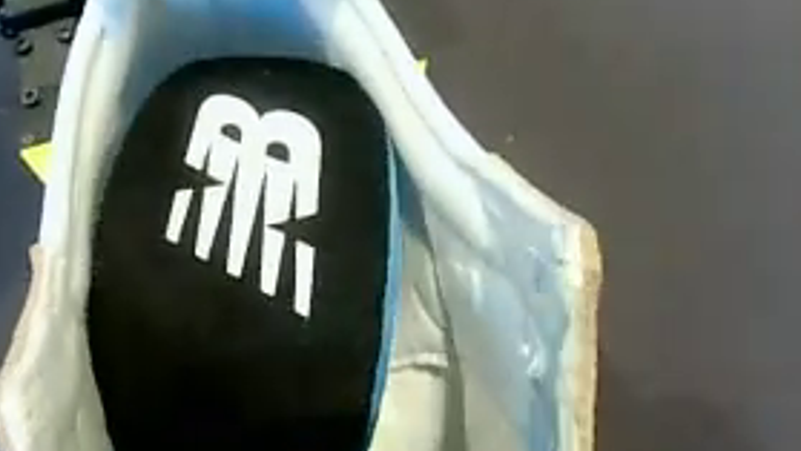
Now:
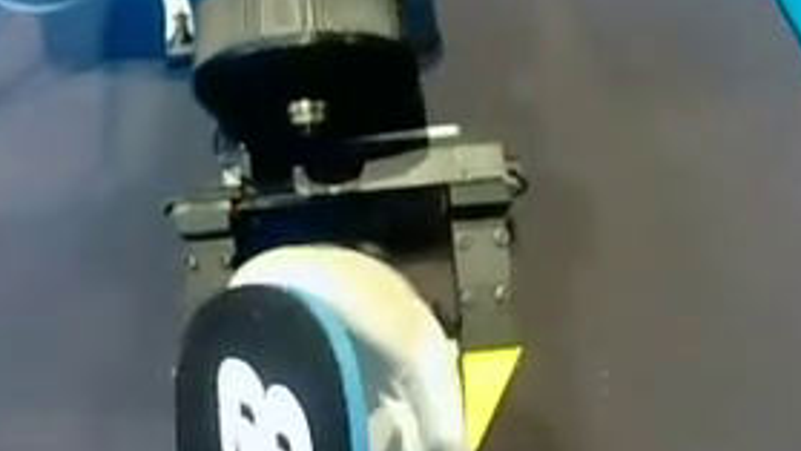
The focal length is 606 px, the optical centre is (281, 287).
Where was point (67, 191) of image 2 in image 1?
out of view
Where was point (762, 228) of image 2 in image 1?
[611, 13]
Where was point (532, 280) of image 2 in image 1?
hidden
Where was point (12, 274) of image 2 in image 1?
out of view
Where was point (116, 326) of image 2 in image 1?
out of view
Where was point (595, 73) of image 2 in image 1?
out of view
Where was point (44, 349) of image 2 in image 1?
out of view
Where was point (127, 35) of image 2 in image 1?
out of view
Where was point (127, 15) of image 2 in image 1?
out of view
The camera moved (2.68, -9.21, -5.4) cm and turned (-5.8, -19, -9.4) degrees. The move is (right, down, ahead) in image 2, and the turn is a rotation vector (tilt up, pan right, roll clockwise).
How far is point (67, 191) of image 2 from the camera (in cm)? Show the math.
Match in image 1: out of view, so can't triangulate
Estimated depth: about 33.2 cm
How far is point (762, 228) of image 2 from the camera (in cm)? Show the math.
Match in image 1: (611, 13)
Lens distortion: too large to triangulate
Estimated depth: about 21.2 cm
